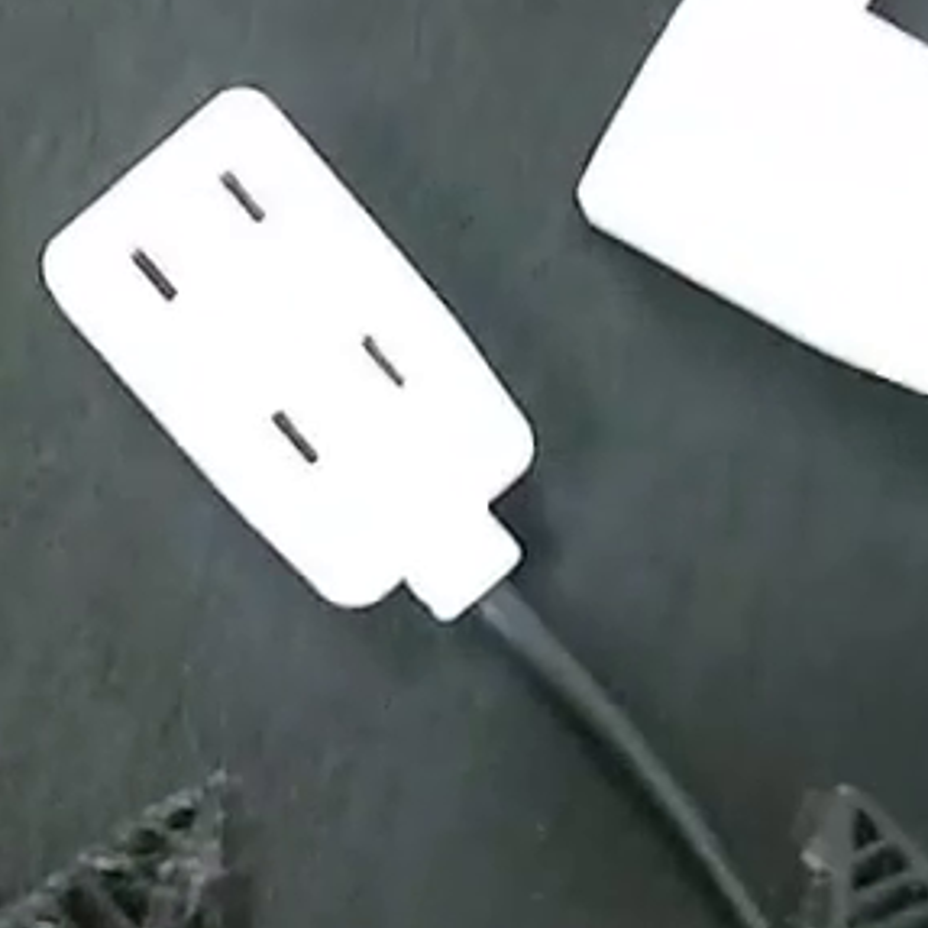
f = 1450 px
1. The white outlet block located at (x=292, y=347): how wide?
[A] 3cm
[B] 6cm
A
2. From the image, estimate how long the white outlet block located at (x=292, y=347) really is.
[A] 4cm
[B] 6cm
B
